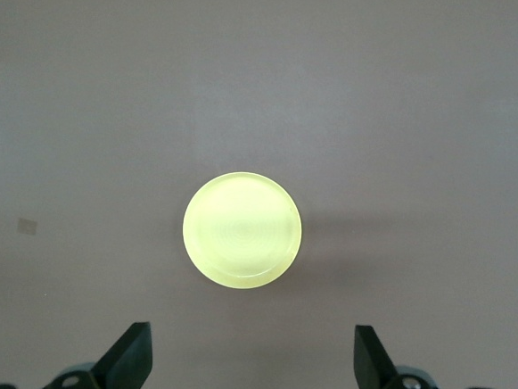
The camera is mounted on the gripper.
- fingertips to the yellow plate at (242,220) along approach axis: 39 cm
- side offset from the fingertips to the yellow plate: 4 cm left
